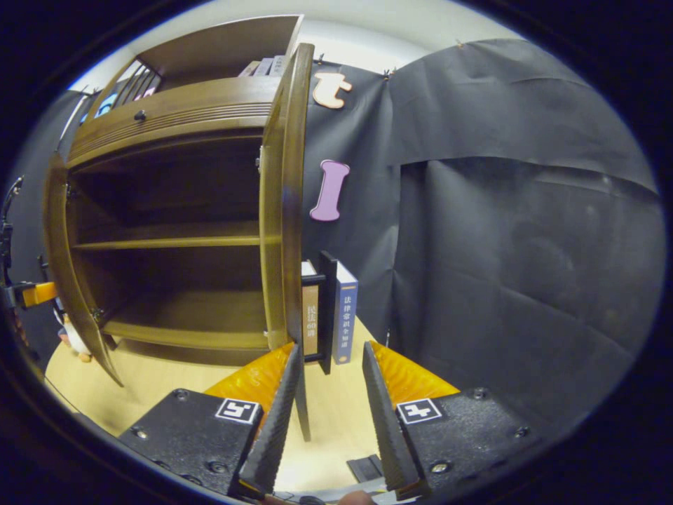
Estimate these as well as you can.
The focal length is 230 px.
depth excess of pixel (338, 148) over pixel (193, 242) ... 26.5 inches.
pixel (245, 407) distance to camera ... 2.4 inches.
straight-line distance pixel (466, 131) to pixel (193, 242) ... 33.6 inches.
